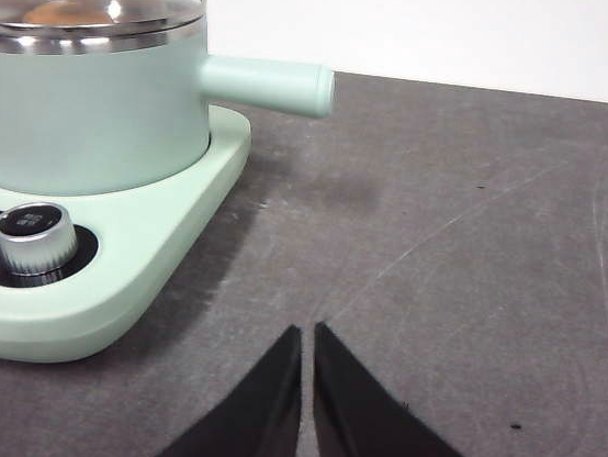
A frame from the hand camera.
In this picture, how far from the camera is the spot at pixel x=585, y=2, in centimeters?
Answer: 60.5 cm
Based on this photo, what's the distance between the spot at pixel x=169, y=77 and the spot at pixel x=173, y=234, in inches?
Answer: 3.5 in
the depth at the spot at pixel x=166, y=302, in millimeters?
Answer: 295 mm
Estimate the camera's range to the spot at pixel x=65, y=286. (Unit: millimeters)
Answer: 222 mm
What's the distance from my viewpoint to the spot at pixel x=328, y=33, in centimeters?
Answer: 68.1 cm
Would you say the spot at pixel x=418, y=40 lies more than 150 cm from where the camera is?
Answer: No
